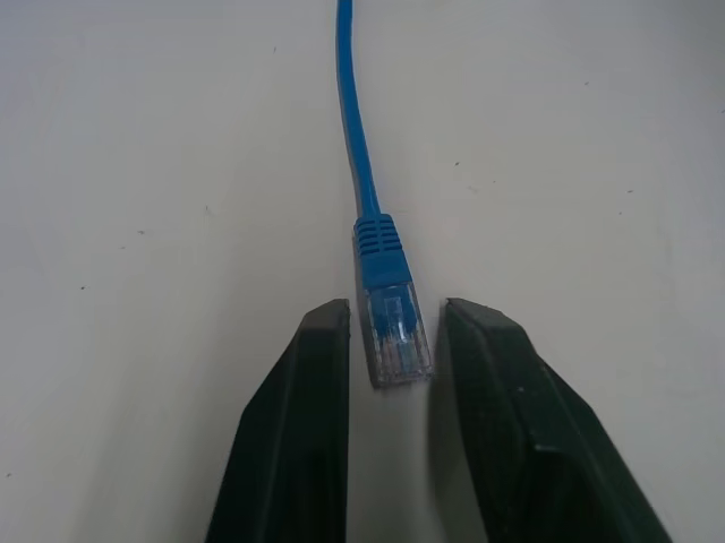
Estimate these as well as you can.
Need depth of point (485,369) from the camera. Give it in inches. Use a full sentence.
The z-distance from the camera to point (485,369) is 2.8 in.
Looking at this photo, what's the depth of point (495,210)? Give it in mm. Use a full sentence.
Relative to the camera, point (495,210) sits at a depth of 118 mm.
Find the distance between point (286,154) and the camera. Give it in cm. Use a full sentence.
The camera is separated from point (286,154) by 12.6 cm.
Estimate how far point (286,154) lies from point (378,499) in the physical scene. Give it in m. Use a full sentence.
The Euclidean distance from point (378,499) to point (286,154) measures 0.091 m.
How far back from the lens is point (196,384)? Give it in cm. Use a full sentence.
In this image, the depth of point (196,384) is roughly 10.0 cm.
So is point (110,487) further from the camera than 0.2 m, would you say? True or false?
false
